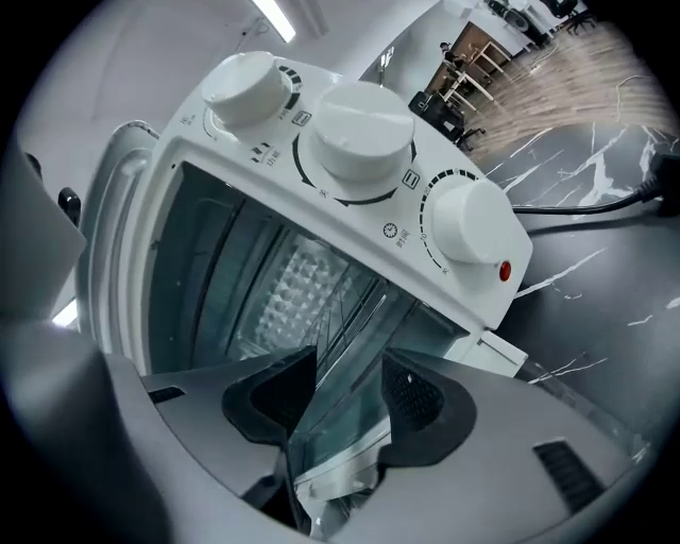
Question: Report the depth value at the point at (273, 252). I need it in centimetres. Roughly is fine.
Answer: roughly 26 centimetres

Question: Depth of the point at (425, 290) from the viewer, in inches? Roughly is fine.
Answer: roughly 3 inches

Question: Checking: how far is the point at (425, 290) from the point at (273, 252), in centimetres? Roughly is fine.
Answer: roughly 26 centimetres

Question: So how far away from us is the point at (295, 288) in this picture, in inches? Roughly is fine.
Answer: roughly 12 inches

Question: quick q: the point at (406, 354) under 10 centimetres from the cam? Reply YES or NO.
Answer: YES

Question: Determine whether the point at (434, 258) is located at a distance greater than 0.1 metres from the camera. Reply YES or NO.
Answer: NO

